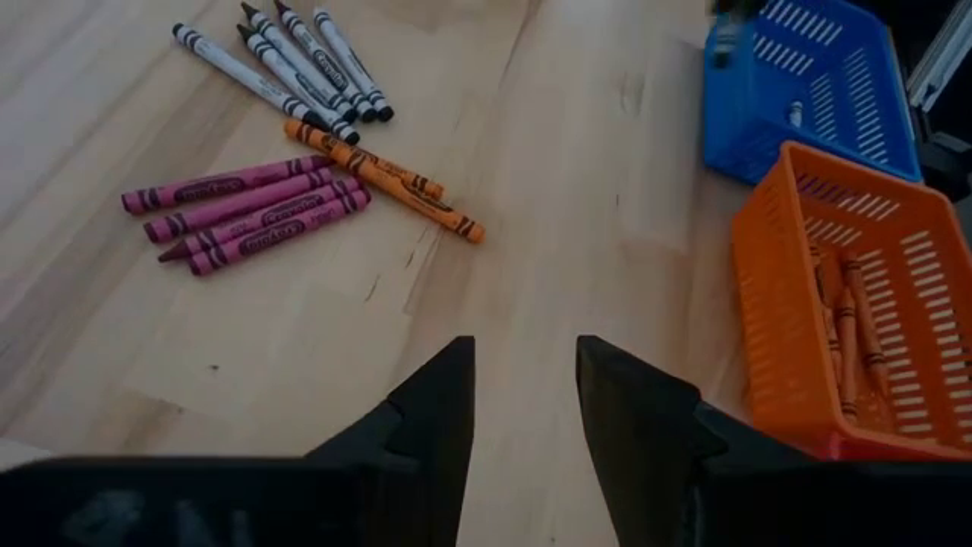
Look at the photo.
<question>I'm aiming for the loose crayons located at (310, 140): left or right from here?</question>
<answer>left</answer>
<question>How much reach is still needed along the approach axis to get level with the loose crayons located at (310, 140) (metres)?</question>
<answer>0.152 metres</answer>
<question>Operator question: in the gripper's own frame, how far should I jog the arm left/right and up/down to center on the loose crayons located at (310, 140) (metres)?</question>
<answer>0.098 metres to the left, 0.037 metres up</answer>
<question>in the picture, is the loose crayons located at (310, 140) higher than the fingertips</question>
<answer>yes</answer>
